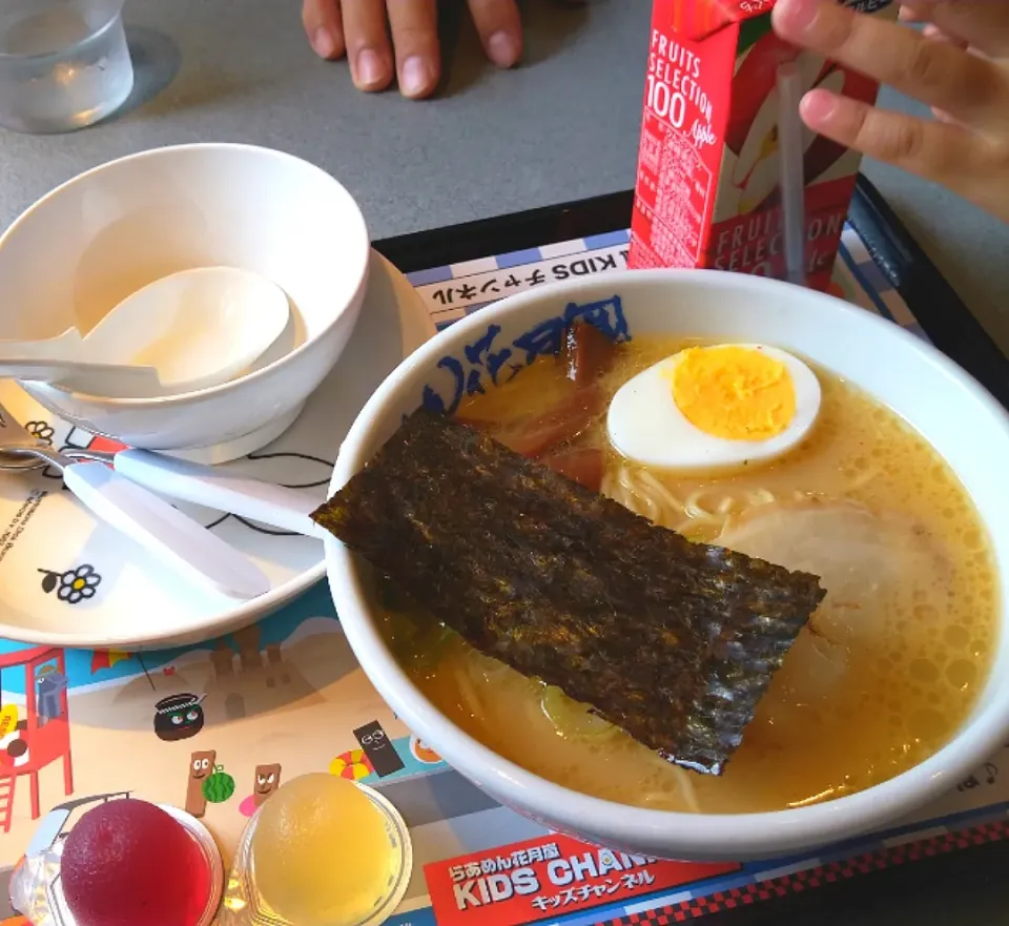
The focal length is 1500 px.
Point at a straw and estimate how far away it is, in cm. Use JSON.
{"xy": [790, 171], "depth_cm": 42.2}
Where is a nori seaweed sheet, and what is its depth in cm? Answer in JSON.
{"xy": [577, 587], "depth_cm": 35.0}
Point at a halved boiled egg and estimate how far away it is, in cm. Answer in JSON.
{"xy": [714, 407], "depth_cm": 40.0}
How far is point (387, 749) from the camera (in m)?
0.377
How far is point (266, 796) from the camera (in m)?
0.368
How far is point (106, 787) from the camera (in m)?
0.372
